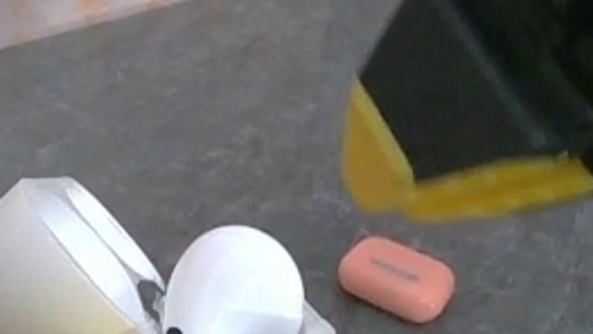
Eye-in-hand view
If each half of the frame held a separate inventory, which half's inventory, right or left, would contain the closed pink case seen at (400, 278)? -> Right.
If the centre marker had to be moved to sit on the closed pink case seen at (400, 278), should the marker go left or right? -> Right.
